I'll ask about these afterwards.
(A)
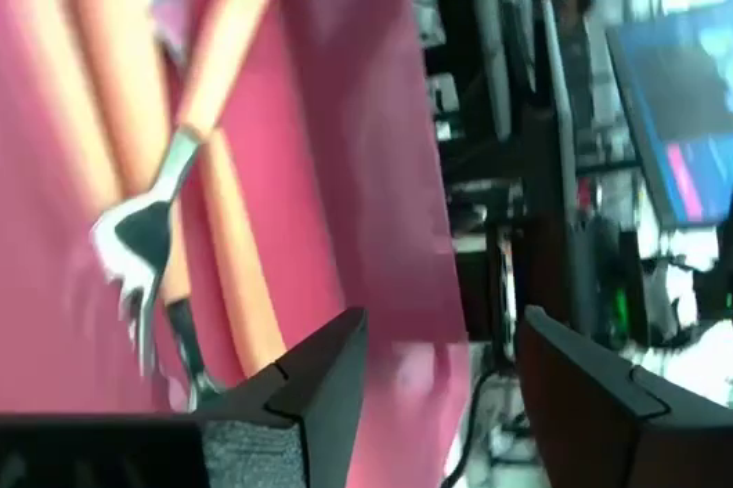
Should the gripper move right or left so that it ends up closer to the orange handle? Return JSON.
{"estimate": "left"}
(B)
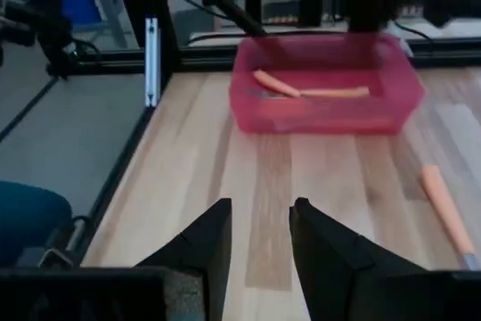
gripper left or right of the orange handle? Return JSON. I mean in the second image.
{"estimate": "left"}
